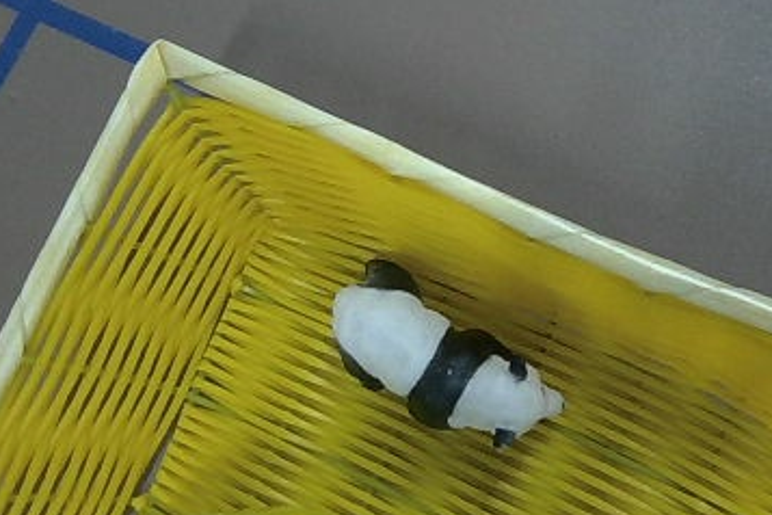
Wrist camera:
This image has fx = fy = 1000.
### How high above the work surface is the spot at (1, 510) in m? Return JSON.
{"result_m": 0.048}

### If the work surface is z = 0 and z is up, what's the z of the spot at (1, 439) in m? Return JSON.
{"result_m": 0.058}

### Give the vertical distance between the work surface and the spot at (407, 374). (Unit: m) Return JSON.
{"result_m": 0.048}

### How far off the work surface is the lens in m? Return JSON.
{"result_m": 0.365}

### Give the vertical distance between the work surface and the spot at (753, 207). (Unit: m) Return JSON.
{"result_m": 0.000}

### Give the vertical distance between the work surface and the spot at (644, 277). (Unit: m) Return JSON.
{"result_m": 0.071}

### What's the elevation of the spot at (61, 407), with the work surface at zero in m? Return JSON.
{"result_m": 0.045}

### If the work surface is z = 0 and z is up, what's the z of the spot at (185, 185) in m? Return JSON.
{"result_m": 0.039}

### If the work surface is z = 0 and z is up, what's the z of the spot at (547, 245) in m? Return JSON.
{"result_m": 0.068}

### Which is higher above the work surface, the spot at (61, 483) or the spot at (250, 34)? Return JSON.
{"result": "spot at (61, 483)"}

